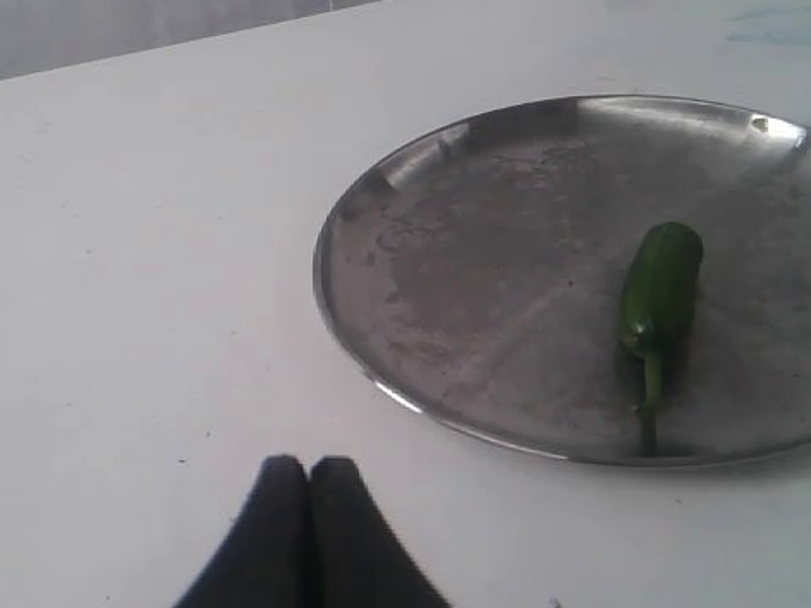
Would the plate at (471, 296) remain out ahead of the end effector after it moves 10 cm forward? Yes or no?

Yes.

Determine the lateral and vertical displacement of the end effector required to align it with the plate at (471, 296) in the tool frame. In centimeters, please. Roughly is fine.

Right 8 cm and down 6 cm.

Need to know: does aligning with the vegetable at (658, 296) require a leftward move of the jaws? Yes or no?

No.

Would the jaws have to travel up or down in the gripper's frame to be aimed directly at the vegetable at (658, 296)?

Down.

